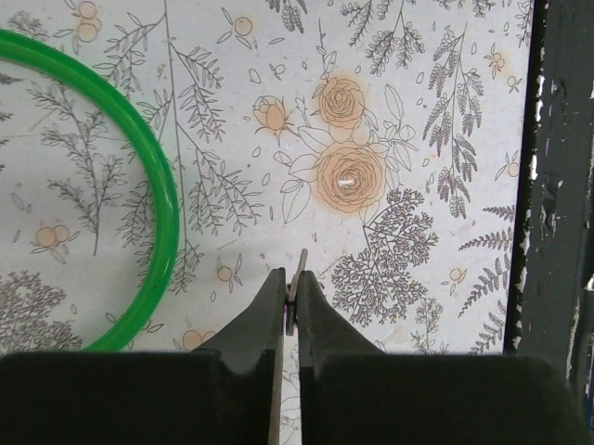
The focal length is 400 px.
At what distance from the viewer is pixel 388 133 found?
227 mm

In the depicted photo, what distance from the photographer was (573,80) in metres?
0.240

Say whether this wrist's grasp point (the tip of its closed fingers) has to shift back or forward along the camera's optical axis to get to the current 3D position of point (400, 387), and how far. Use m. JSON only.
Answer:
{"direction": "back", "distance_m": 0.117}

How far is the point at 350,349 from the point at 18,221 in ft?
0.656

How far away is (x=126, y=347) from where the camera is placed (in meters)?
0.220

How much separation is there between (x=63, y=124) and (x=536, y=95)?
0.873 feet

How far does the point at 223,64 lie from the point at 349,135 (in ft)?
0.254

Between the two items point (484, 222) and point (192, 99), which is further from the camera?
point (484, 222)

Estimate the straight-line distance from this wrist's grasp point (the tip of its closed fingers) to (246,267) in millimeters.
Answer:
80

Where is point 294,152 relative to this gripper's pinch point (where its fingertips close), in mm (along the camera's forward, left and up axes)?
(71, 0, 59)

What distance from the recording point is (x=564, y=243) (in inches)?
9.99

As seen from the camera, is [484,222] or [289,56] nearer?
[289,56]

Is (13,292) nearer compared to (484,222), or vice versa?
(13,292)

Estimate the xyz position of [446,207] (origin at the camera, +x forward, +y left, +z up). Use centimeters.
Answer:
(23.9, -9.0, 0.9)

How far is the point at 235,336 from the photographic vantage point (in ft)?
0.276

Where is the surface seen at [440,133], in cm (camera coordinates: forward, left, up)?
(23.2, -8.4, 5.2)

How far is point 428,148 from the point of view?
232 millimetres

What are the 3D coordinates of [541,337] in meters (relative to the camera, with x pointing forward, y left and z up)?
(0.260, -0.162, -0.077)

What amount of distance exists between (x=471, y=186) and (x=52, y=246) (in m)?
0.237

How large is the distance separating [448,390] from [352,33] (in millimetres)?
219

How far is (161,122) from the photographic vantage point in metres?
0.208

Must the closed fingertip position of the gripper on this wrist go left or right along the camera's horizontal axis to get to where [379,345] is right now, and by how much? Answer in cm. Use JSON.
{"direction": "right", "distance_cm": 5.2}

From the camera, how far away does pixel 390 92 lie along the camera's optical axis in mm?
224

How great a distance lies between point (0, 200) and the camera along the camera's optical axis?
20.0 cm

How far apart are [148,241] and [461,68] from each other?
20.2 centimetres
